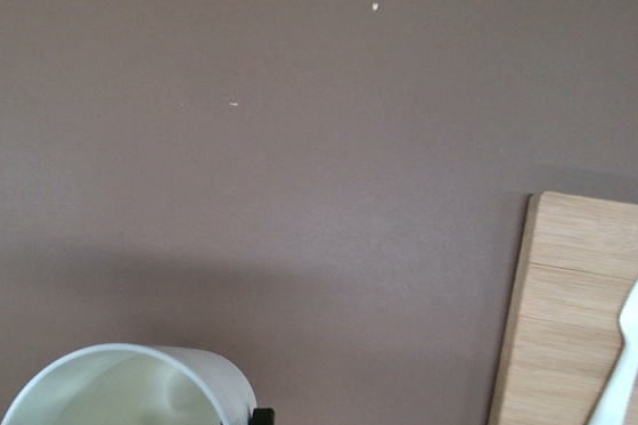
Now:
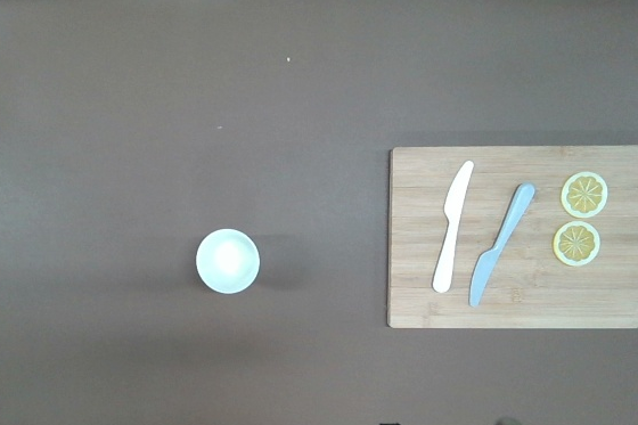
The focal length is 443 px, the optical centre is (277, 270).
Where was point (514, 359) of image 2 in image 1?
out of view
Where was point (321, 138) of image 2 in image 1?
[411, 153]
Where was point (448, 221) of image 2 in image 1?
[623, 342]
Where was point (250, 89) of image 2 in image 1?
[298, 47]
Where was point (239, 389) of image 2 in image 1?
out of view
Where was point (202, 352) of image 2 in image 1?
out of view
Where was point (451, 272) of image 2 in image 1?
out of view
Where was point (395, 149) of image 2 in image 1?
[545, 195]
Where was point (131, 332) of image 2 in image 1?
out of view
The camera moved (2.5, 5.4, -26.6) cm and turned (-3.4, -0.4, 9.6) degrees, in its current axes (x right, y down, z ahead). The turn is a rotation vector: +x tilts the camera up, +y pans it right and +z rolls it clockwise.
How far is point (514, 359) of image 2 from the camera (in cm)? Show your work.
Same point in image 1: out of view, so can't triangulate
Depth by eye ≈ 59.5 cm
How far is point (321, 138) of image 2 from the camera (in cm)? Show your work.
Same point in image 1: (411, 153)
Lens distortion: small
Corrected for the turn = (411, 153) rotated by (3.4, 0.4, -9.6) degrees = (393, 103)
Disparity in x = 393 − 321 = 72 px
Pixels from centre = 393 − 277 = 116 px
Depth = (focal length × move right − pixels from centre × move ahead) ÷ disparity = (443 × 2.5 − 116 × (-26.6)) ÷ 72 = (1107.5 − (-3085.6)) ÷ 72 = 4193.1 ÷ 72 = 58.2 cm
